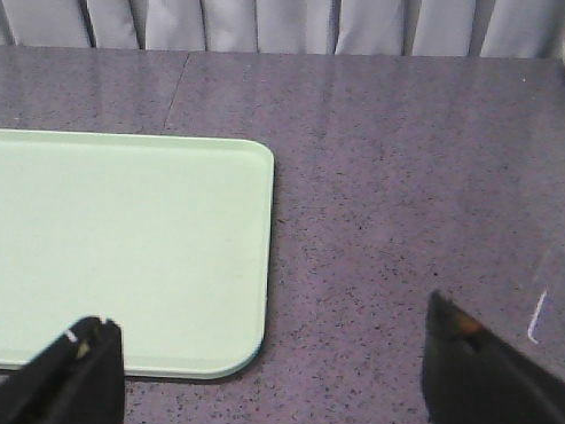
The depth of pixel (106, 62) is 69.5 centimetres.
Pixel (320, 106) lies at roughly 62.1 centimetres from the camera.
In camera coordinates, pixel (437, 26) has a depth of 71.5 centimetres.
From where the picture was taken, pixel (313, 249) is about 43.5 centimetres away.
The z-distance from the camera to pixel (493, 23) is 71.5 centimetres.
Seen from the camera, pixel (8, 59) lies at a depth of 69.3 centimetres.
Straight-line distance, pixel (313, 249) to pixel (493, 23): 45.2 centimetres.
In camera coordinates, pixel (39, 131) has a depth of 53.1 centimetres.
